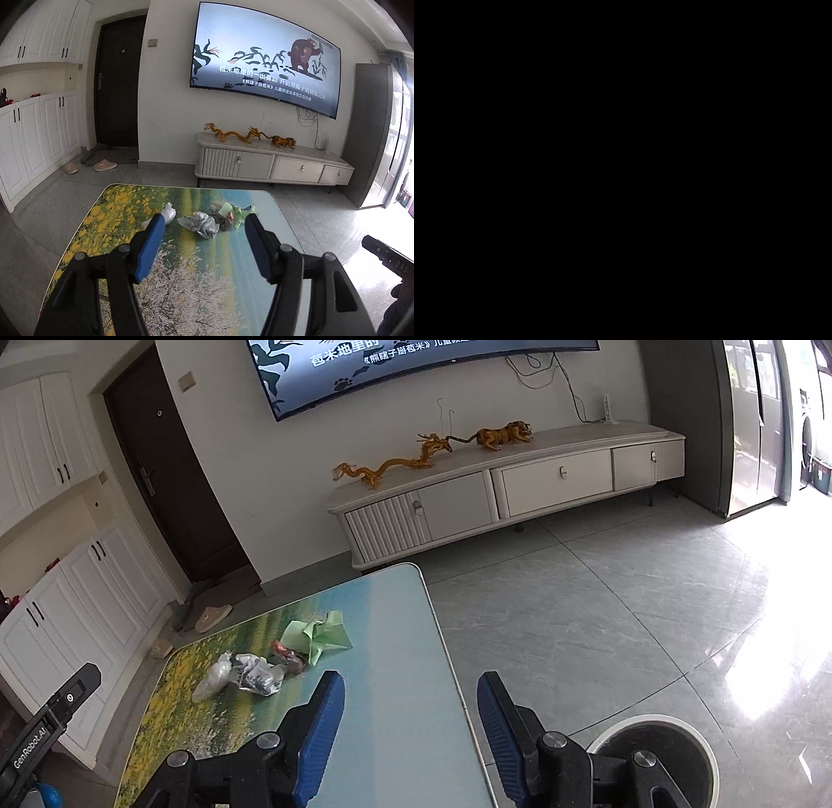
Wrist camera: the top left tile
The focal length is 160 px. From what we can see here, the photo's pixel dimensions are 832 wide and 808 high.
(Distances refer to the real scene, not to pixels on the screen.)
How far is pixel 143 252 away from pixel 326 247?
4.156 ft

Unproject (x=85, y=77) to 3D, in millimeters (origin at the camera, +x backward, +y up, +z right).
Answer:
(-1445, 1236, -1620)

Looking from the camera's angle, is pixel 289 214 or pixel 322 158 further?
pixel 322 158

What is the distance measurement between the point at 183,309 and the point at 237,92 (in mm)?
1392

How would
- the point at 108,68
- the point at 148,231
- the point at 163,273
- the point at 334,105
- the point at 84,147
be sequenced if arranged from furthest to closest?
the point at 84,147 > the point at 108,68 > the point at 334,105 > the point at 163,273 > the point at 148,231

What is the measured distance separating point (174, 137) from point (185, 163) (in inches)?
11.21

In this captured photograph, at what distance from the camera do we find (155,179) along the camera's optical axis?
1.435 meters

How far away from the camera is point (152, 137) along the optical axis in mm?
1467

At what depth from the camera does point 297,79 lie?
1.152 metres

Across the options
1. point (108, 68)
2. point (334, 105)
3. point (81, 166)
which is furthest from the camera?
point (108, 68)

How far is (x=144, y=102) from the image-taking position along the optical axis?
1325mm

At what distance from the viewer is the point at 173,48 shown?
111.2cm

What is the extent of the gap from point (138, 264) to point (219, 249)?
0.302 meters

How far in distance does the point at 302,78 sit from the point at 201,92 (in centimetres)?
96.8

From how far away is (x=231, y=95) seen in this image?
129.1cm

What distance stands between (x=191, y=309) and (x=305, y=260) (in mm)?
247

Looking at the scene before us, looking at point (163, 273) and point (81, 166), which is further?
point (81, 166)

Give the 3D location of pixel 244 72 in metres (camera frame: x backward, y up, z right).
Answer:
(-1.156, 0.796, 0.315)

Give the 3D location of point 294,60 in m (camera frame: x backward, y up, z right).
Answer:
(-1.077, 0.987, 0.800)

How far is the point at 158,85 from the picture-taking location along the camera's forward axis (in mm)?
1254

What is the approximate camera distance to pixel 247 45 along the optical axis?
1.044 meters

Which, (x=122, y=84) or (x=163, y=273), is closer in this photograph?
(x=163, y=273)

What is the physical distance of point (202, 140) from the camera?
1.241 metres
